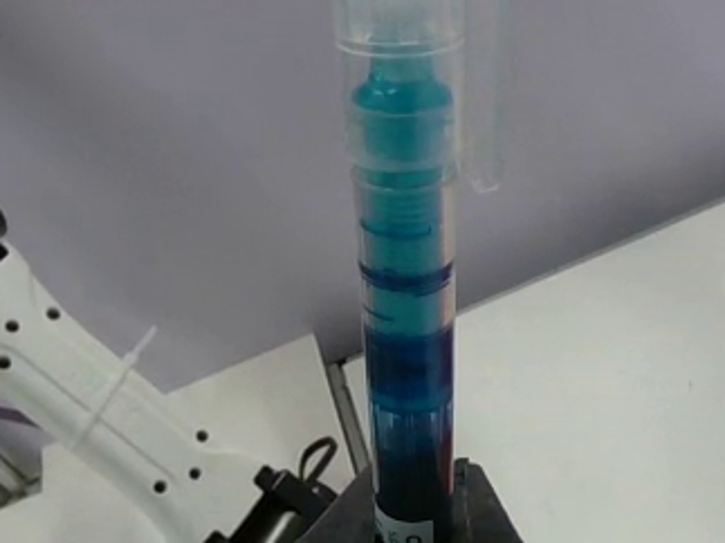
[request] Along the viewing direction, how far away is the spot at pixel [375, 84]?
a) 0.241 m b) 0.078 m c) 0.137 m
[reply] b)
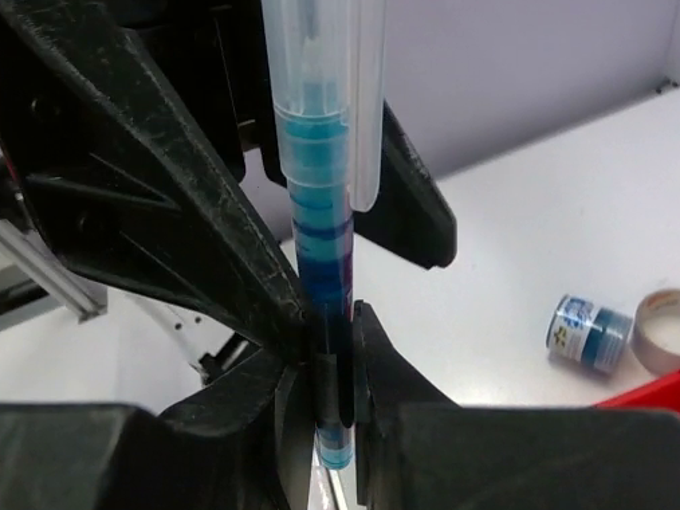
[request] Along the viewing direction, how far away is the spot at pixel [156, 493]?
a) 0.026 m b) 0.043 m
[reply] b)
